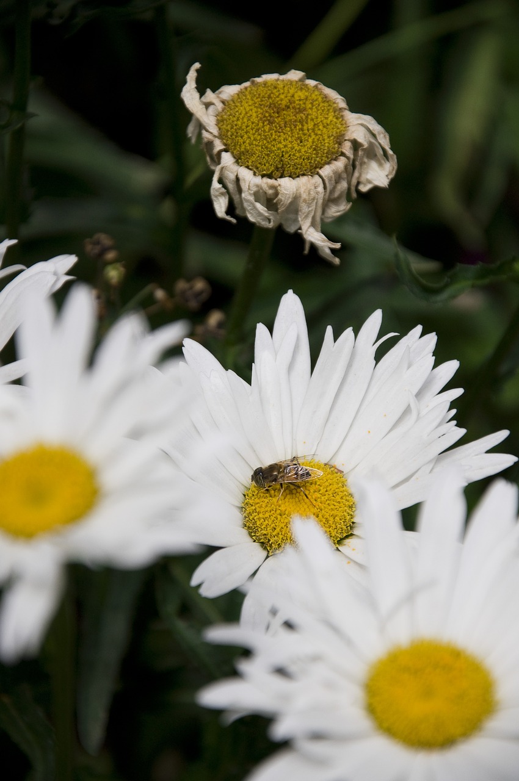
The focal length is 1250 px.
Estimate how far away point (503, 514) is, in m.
0.208
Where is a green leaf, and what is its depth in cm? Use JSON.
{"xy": [104, 649], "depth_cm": 26.2}
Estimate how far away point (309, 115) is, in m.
0.252
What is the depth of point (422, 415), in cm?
23.5
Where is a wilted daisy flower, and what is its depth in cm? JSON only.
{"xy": [287, 151], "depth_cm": 24.7}
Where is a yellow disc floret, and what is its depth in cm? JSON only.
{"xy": [282, 127], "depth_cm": 24.8}
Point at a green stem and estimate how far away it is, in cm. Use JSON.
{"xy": [248, 284], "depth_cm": 27.4}
